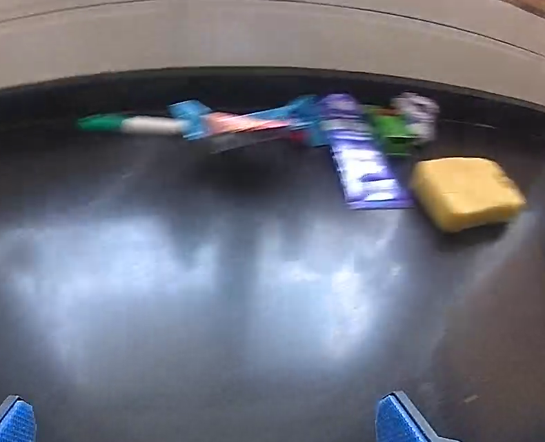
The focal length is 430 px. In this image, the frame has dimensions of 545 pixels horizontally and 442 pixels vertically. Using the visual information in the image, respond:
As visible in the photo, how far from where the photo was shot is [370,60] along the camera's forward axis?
0.425 meters

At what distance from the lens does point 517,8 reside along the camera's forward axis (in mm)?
393

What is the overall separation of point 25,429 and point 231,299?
0.591 feet

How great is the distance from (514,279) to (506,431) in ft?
0.445

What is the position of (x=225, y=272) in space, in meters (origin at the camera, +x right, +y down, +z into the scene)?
(-0.031, 0.034, 0.279)

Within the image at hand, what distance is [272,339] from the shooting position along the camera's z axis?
0.817 feet

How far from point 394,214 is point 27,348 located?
0.292 metres

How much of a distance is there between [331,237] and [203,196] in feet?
0.338

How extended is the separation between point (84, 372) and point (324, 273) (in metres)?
0.169

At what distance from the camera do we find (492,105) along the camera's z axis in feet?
1.554

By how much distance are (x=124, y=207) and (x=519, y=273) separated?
1.093 feet

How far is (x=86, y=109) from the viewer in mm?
382

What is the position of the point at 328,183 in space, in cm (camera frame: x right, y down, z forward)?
(4.7, -3.2, 35.8)

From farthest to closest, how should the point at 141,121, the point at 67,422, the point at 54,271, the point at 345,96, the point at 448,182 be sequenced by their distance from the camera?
1. the point at 345,96
2. the point at 141,121
3. the point at 448,182
4. the point at 54,271
5. the point at 67,422

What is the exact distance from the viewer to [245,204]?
0.327m

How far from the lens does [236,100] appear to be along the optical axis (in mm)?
416

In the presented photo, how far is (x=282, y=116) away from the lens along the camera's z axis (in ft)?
1.205

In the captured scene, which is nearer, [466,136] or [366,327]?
[366,327]

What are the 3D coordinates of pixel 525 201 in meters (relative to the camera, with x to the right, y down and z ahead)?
(0.274, -0.030, 0.400)

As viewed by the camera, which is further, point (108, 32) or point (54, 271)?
point (108, 32)

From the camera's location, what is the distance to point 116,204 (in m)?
0.309

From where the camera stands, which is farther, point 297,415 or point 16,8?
point 16,8

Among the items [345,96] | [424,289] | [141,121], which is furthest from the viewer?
[345,96]
